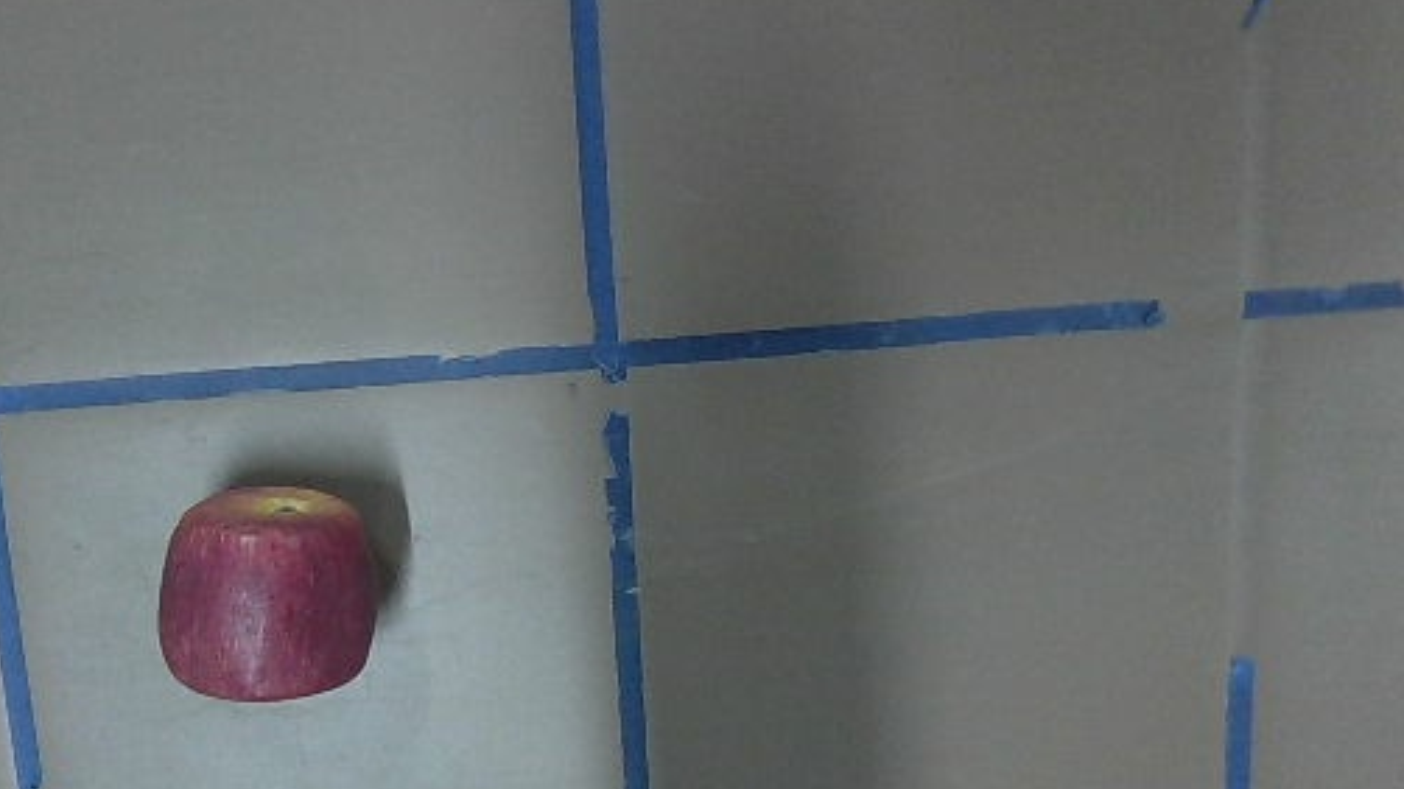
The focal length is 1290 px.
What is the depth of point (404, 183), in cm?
46.3
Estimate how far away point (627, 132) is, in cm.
46.0
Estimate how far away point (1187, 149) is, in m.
0.464
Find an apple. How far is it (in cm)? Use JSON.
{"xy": [269, 588], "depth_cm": 43.9}
